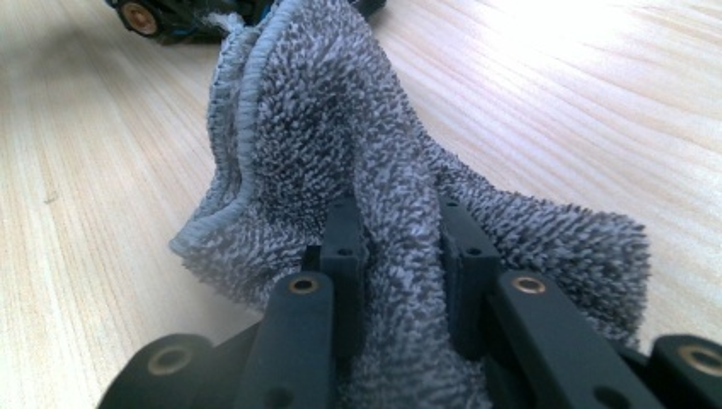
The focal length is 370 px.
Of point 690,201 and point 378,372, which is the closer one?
point 378,372

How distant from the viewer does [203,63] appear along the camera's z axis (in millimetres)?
189

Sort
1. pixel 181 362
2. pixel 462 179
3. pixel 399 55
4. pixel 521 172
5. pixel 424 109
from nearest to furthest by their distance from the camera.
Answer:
pixel 181 362
pixel 462 179
pixel 521 172
pixel 424 109
pixel 399 55

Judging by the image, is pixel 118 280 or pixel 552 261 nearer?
pixel 552 261

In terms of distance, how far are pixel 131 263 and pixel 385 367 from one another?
0.101m

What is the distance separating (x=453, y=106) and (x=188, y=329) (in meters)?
0.125

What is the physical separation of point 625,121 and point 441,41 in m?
0.086

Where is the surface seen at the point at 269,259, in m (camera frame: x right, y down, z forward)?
(-0.023, 0.014, 0.094)

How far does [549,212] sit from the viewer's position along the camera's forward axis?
8.7 centimetres

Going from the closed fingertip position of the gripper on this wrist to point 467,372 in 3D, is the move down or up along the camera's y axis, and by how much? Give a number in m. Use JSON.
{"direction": "down", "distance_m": 0.025}

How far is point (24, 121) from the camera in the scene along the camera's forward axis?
0.592 ft

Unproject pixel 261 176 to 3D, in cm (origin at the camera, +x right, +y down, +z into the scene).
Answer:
(-2.6, -0.8, 9.7)

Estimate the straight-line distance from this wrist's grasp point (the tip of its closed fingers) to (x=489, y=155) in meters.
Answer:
0.052

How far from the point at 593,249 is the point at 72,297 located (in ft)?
0.508

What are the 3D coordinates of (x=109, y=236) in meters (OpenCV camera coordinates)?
(-0.092, 0.011, 0.135)

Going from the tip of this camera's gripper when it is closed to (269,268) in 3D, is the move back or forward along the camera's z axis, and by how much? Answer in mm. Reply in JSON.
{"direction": "back", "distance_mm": 19}

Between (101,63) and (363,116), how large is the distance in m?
0.184

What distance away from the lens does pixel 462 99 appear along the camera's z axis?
0.152 m

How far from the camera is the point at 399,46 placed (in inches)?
6.98

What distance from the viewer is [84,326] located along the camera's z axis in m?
0.117

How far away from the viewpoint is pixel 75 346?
11.3 centimetres

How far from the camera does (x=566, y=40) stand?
0.544 feet

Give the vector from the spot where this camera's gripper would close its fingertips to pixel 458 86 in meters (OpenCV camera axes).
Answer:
(0.033, -0.059, 0.044)

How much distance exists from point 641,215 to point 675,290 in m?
0.024

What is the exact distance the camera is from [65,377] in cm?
10.8

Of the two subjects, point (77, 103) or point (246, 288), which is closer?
point (246, 288)

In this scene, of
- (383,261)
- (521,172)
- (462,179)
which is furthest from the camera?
(521,172)
